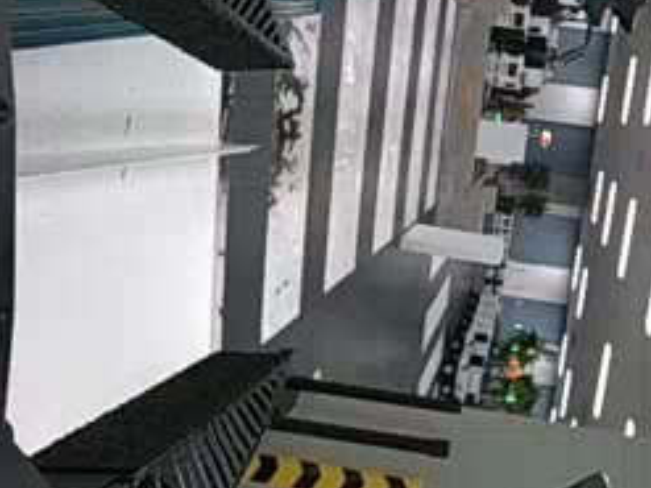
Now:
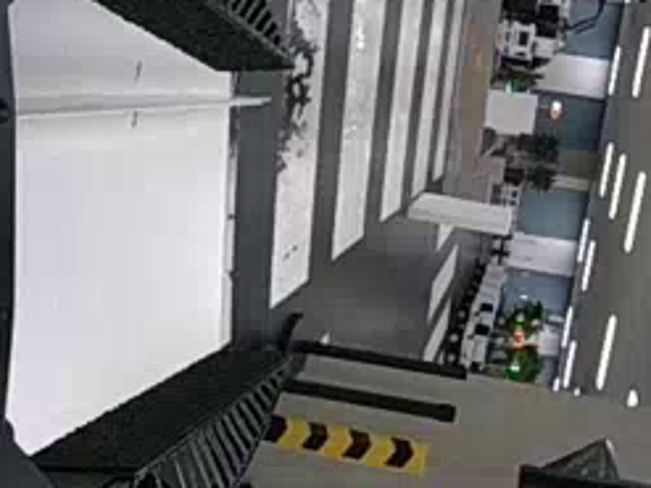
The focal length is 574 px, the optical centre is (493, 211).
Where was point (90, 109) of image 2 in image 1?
[81, 166]
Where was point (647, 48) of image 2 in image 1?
[634, 77]
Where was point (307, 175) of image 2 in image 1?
[298, 209]
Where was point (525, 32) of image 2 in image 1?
[514, 63]
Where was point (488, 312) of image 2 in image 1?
[483, 342]
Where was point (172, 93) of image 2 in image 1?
[162, 144]
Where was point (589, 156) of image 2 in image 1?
[579, 184]
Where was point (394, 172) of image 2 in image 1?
[385, 204]
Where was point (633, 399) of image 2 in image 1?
[631, 429]
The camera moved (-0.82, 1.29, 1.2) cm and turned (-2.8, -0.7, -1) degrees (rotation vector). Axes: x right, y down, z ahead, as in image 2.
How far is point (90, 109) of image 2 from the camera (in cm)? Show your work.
In image 1: (81, 166)
Lens distortion: small
With the camera's turn undone = (81, 166) rotated by (2.8, 0.7, 1) degrees = (90, 131)
Parallax in y = 131 - 109 = 22 px
Pixels from centre = 131 - 211 = -80 px
Depth = (focal length * move down - pixels from centre * move ahead) / parallax = (574 * 1.29 - (-80) * 1.2) / 22 = (740.46 - (-96)) / 22 = 836.46 / 22 = 38.0 cm
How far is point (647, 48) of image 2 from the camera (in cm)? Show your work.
In image 1: (634, 77)
Lens distortion: small
With the camera's turn undone = (634, 77) rotated by (2.8, 0.7, 1) degrees = (646, 49)
Parallax in x = 646 - 647 = -1 px, too small to triangulate
Depth ~ 986.6 cm
